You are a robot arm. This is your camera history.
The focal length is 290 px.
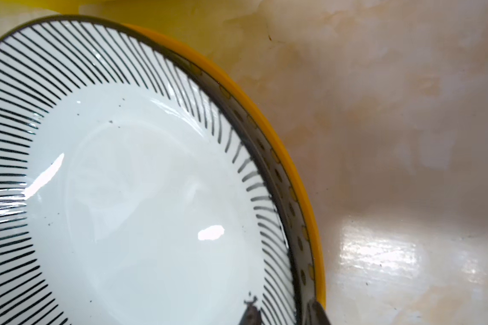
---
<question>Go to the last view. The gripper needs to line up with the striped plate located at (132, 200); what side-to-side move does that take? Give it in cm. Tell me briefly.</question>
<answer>Estimate: 7.7 centimeters left.</answer>
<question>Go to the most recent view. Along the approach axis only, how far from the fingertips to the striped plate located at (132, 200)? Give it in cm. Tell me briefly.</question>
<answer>About 6.5 centimeters along the axis.</answer>
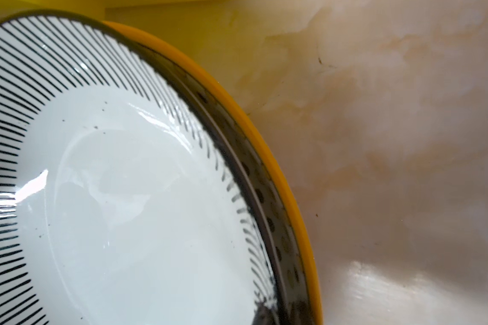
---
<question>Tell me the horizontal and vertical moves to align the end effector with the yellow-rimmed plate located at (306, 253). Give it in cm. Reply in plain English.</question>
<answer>0.8 centimeters right and 2.3 centimeters up in the end effector's frame.</answer>
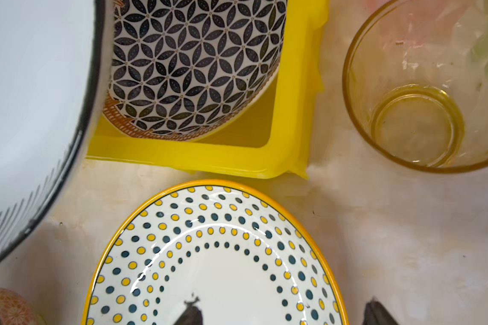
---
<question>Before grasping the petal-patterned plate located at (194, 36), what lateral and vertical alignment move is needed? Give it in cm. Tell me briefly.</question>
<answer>Just 8.0 centimeters left and 5.9 centimeters up.</answer>
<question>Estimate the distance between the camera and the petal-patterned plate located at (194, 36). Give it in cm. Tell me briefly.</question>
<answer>About 27.6 centimeters from the camera.</answer>
